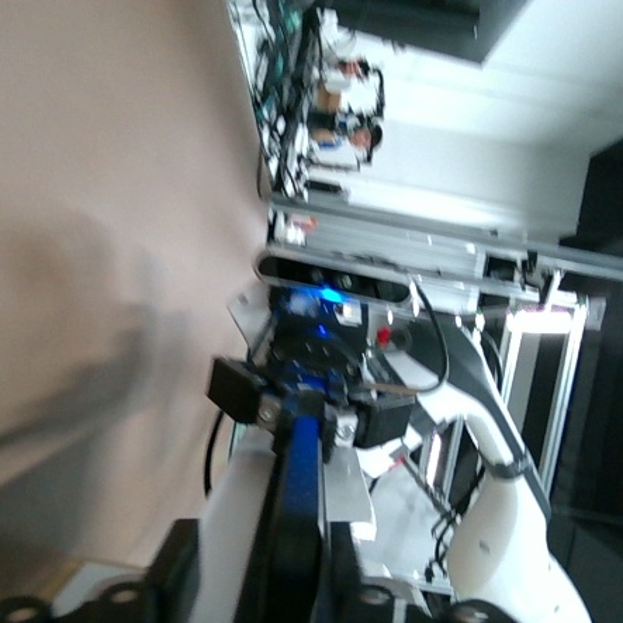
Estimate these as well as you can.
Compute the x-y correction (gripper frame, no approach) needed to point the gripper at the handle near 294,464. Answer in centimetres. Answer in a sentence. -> It's 1.0 cm to the right and 2.4 cm up in the gripper's frame.
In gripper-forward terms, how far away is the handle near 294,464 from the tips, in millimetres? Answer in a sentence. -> Along the tool axis, the handle near 294,464 sits beyond the tool tip by 7 mm.
